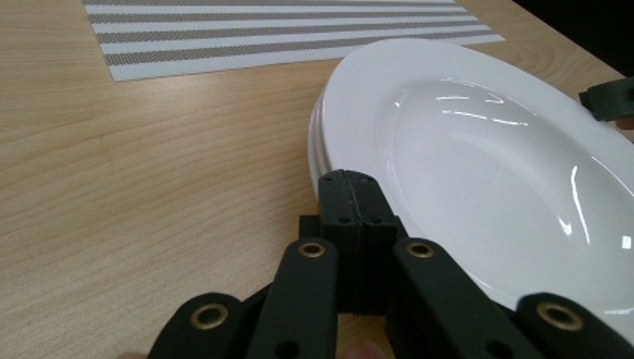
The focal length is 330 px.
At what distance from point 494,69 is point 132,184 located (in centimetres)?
23.5

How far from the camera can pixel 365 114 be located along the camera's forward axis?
0.532 ft

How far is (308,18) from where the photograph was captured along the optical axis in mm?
299

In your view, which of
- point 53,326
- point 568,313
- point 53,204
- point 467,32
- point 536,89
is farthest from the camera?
point 467,32

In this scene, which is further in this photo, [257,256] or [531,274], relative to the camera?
[531,274]

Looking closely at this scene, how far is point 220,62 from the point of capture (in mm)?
222

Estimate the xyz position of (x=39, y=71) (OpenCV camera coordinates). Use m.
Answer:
(-0.150, -0.059, 0.174)

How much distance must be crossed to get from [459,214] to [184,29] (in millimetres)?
224

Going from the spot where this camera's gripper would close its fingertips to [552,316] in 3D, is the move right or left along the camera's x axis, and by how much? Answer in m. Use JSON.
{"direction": "right", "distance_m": 0.033}

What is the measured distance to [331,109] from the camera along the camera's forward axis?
0.477 ft

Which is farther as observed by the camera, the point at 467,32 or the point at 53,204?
the point at 467,32

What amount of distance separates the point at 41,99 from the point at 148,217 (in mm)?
90

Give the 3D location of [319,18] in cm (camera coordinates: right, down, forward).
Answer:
(0.2, -15.2, 30.5)

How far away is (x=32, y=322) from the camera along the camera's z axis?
0.109 meters

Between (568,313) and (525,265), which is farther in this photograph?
(525,265)

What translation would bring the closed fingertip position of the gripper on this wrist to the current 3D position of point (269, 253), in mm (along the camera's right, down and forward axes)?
(-31, 26, 36)

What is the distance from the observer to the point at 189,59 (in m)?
0.214

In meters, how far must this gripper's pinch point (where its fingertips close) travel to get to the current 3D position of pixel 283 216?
0.058

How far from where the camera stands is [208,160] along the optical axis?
6.70 inches

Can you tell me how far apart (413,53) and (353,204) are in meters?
0.155

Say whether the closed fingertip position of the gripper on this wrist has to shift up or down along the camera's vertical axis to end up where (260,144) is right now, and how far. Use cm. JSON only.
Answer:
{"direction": "up", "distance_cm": 2.8}

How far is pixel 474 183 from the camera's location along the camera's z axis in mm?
198

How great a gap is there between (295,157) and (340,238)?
0.376 ft

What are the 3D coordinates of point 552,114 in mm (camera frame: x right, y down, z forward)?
(155, -43, 212)

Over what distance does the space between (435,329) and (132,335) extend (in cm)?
11.0

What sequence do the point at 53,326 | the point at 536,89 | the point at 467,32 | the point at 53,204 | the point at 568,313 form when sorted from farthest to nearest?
the point at 467,32, the point at 536,89, the point at 53,204, the point at 53,326, the point at 568,313

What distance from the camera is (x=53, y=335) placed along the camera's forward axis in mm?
109
